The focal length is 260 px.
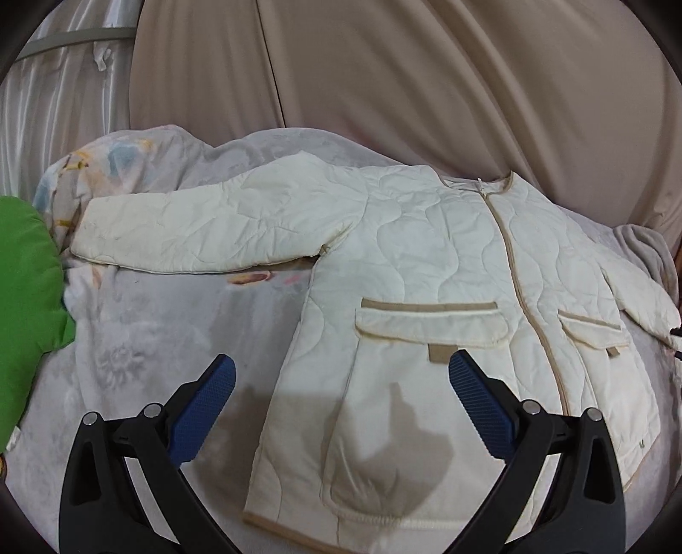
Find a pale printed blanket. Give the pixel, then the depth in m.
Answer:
(149, 333), 0.213 m

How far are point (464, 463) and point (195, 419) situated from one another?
0.164 metres

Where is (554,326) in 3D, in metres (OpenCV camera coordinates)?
(0.242, 0.055, 0.221)

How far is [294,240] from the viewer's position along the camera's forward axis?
0.304 m

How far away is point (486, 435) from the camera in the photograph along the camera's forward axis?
6.7 cm

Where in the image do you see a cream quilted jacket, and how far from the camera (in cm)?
(426,264), 28.4 cm

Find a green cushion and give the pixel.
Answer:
(26, 298)

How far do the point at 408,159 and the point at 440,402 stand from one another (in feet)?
1.549

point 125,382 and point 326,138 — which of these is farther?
point 326,138

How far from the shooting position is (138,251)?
0.290 m

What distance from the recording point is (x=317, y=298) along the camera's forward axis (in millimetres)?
247

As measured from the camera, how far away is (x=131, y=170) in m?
0.347

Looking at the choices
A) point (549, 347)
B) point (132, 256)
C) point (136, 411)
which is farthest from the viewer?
point (132, 256)

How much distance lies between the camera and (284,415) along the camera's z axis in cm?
16.0

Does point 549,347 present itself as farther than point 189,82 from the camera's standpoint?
No

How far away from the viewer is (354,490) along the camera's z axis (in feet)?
0.404

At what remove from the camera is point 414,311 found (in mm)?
239

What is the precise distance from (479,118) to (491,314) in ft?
1.241

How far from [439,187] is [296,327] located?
35.8cm

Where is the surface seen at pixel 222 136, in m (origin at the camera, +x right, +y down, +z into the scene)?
(-0.272, -0.329, 0.506)
